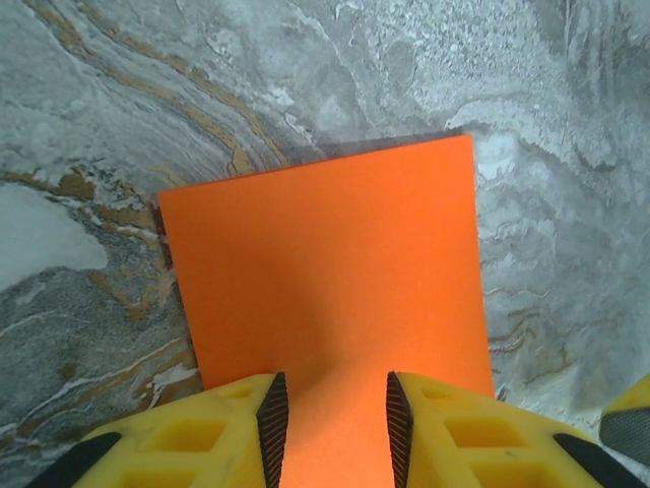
Operator: is point (562, 104) closer than 5 inches to the camera
A: No
B: Yes
Robot: A
Operator: Where along the depth axis is the thin bright orange paper rectangle @ (325, 276), counting from the camera?
A: 2 inches
B: 4 inches
Robot: B
Operator: Camera distance of point (366, 195)?
A: 4 inches
B: 2 inches
Robot: A
Operator: Depth reading at point (222, 134)?
A: 3 inches
B: 2 inches
C: 5 inches
D: 8 inches
Robot: A
Operator: Could you estimate how far the grey marble table @ (569, 203) is from the camera?
A: 13 inches
B: 7 inches
Robot: B
Operator: Depth to point (229, 171), please.
A: 5 inches
B: 3 inches
C: 2 inches
Robot: B
